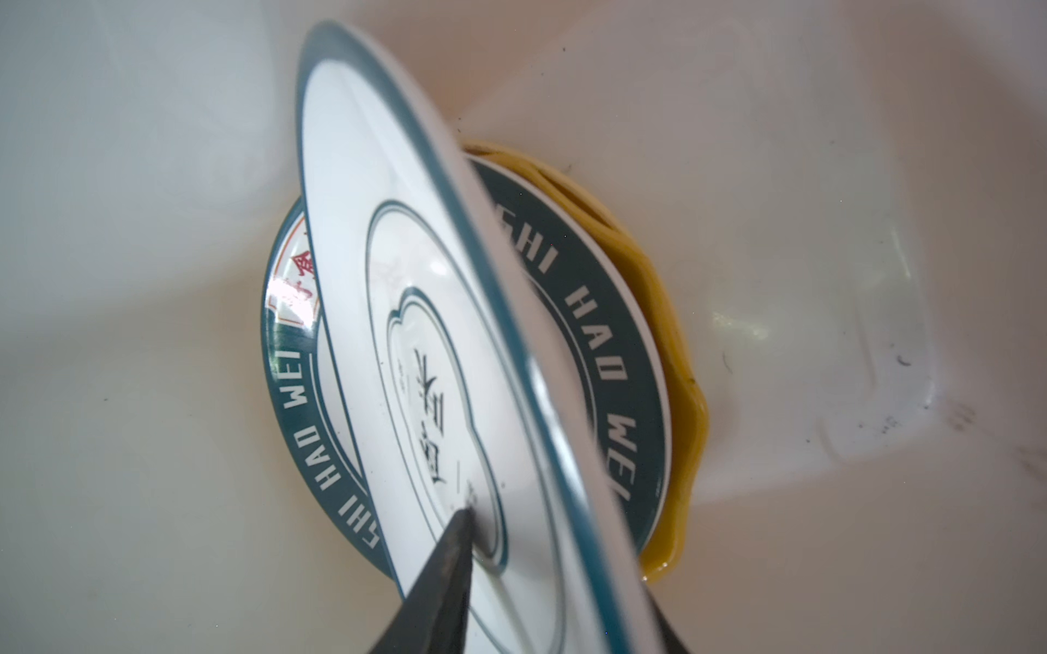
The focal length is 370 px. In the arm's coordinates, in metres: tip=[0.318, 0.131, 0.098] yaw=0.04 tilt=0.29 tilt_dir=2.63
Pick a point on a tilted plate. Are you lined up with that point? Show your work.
Tilted plate: at (368, 255)
Going straight down, the gripper lands at: (525, 530)
Gap right in the image ≈ -0.057 m
Gap up in the image ≈ 0.060 m
Image right, in the arm's axes = (cos(yaw), sin(yaw)) = (cos(0.04), sin(0.04)) = (0.999, 0.040)
Image up, in the arm's axes = (-sin(yaw), cos(yaw)) = (-0.040, 0.999)
Move = gap right * image right + gap up * image up = -0.057 * (0.999, 0.040) + 0.060 * (-0.040, 0.999) = (-0.059, 0.058) m
New position = tip + move = (0.318, 0.131) + (-0.059, 0.058) = (0.259, 0.189) m
Length of the move = sqrt((-0.059)^2 + 0.058^2) = 0.083 m
Lined up (within 0.02 m)? 0.083 >= 0.02, so no
